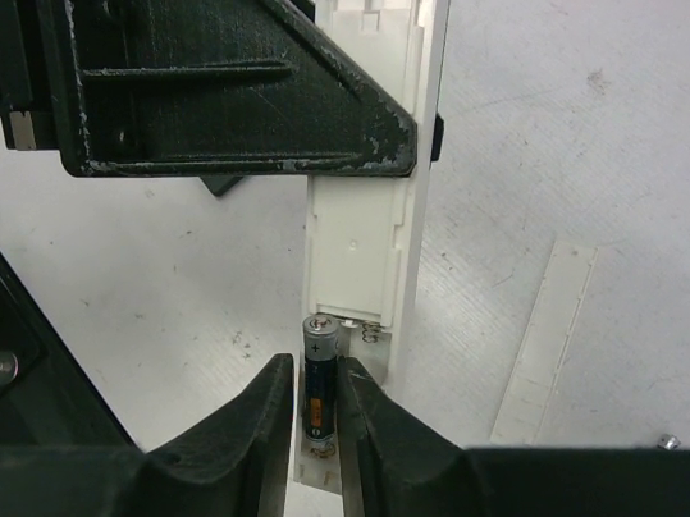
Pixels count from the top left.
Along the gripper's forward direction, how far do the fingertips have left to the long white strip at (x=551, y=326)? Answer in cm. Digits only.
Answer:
12.8
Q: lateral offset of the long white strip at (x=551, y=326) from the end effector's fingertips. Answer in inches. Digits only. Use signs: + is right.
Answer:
6.2
